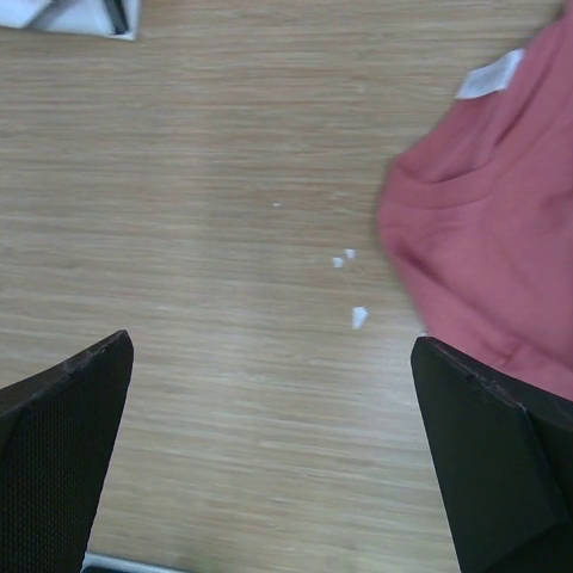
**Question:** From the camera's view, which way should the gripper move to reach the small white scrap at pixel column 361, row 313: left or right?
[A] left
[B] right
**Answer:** B

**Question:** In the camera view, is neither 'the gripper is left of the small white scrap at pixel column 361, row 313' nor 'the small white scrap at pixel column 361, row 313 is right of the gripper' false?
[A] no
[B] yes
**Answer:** B

